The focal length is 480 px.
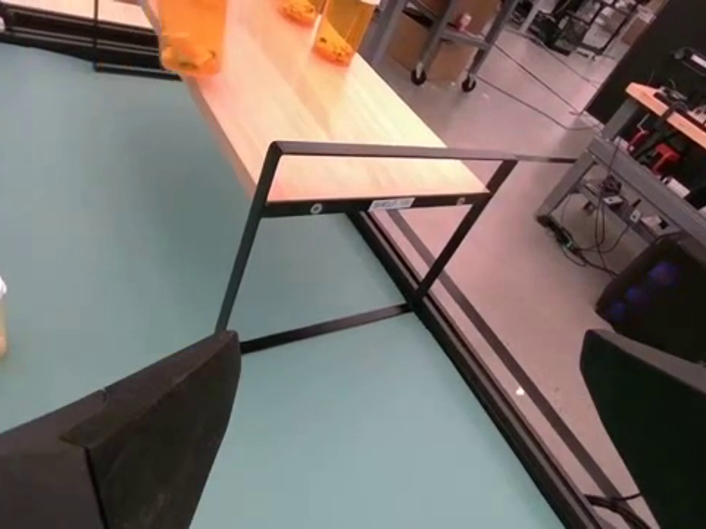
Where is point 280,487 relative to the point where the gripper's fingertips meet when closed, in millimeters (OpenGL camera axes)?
(-59, -121, -188)

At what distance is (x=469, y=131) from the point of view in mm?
3233

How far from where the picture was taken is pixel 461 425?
1.265 feet

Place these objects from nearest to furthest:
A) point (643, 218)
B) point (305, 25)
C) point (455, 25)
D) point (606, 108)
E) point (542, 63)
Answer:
point (305, 25)
point (643, 218)
point (455, 25)
point (606, 108)
point (542, 63)

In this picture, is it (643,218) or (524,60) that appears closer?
(643,218)

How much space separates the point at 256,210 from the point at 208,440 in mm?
179

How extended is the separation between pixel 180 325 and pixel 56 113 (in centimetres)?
26.7

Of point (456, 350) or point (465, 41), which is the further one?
point (465, 41)

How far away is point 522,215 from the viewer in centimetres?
278.1

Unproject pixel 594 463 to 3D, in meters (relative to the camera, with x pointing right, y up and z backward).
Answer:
(0.854, -0.703, -1.633)

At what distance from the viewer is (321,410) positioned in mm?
346

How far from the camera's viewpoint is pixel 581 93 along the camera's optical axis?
14.870ft

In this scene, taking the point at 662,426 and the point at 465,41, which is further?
the point at 465,41

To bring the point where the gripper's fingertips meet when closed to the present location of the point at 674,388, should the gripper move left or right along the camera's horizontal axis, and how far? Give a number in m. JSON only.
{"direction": "right", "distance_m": 0.040}

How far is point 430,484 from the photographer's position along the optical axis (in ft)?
1.11

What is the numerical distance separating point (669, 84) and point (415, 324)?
9.146ft

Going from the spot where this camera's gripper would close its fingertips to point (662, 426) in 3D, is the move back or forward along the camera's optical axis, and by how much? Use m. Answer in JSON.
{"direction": "back", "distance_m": 0.029}

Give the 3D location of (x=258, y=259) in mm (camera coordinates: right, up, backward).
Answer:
(-85, 5, -428)

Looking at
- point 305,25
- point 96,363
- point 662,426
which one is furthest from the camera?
point 305,25

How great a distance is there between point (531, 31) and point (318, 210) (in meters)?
5.61

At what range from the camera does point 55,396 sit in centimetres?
28.3

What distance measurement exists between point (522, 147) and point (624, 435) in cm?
363.5

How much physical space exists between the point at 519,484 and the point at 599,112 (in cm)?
433.0

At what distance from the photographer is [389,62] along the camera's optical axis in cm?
359.5

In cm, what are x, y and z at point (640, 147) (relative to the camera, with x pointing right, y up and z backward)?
(175.1, 71.2, -281.9)

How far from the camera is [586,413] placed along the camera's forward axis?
1.80 meters

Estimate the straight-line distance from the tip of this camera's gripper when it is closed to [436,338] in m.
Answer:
0.34
